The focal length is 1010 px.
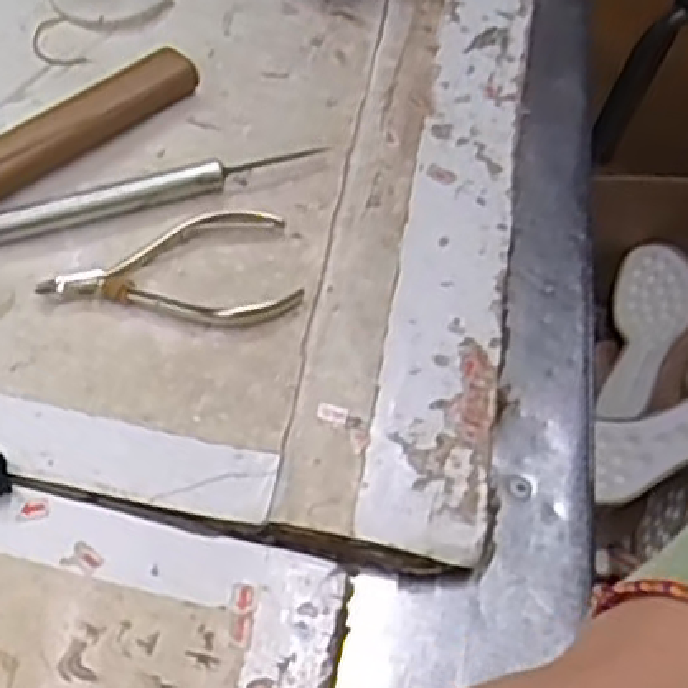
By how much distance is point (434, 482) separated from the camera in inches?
14.44

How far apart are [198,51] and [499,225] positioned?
171mm

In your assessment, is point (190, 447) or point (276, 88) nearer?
point (190, 447)

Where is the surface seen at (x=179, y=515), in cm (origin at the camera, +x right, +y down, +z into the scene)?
(-5.7, 5.9, 34.9)

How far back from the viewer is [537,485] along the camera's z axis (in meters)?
0.387

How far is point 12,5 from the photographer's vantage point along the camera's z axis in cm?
48.6

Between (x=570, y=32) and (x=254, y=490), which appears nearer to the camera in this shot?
(x=254, y=490)

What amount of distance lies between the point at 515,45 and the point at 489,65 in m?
0.022

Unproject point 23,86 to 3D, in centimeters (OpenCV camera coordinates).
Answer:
(-15.0, -12.1, 45.7)

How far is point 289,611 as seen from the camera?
336 millimetres

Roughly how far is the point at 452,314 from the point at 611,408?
0.556 meters

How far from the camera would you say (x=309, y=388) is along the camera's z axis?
0.381 metres

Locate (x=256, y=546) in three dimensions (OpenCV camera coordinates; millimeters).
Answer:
(-30, 69, 347)

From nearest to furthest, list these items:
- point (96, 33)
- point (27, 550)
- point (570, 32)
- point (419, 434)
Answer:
point (27, 550)
point (419, 434)
point (96, 33)
point (570, 32)

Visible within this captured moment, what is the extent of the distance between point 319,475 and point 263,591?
0.046 m

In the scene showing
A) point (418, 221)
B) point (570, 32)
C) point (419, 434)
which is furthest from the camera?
point (570, 32)

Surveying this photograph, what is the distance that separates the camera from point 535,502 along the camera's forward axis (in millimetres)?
384

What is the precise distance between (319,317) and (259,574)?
0.107 metres

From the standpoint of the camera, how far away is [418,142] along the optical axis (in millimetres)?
461

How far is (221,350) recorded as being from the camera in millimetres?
387

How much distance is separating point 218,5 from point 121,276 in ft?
0.591

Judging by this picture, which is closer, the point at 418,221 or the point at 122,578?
the point at 122,578

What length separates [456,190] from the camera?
449 mm
